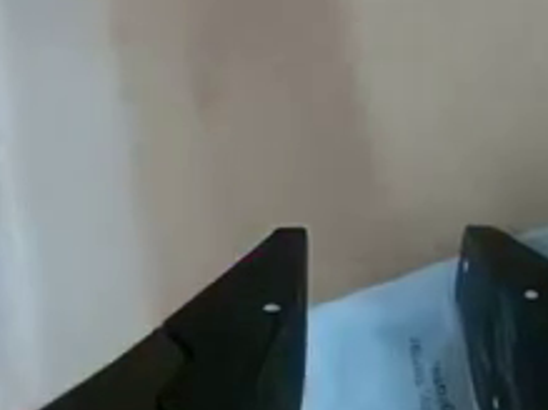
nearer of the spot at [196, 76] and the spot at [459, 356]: spot at [459, 356]
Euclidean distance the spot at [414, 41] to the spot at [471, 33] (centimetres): 0.8
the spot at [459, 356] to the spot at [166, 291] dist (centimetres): 5.0
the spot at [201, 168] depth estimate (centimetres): 12.7
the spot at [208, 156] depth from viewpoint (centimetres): 12.5
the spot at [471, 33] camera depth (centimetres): 9.9
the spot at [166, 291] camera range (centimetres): 13.3
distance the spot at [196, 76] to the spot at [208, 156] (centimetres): 1.3
